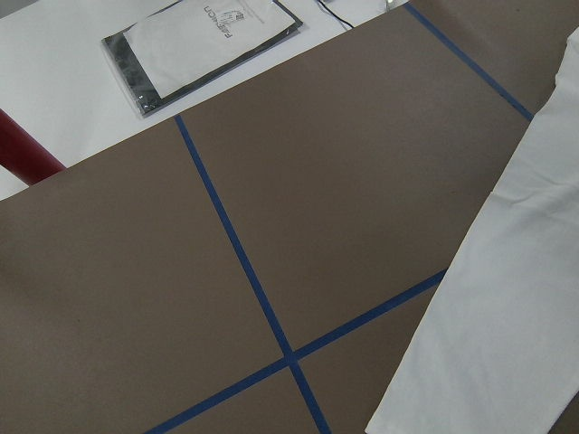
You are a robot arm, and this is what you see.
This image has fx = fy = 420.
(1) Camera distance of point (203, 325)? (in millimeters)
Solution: 475 millimeters
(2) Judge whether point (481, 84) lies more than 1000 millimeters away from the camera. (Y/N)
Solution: N
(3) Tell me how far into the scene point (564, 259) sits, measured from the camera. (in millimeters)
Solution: 442 millimeters
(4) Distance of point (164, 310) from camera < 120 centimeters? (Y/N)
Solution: Y
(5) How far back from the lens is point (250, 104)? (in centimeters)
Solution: 61.8 centimeters
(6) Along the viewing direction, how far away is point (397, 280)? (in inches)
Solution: 18.2 inches
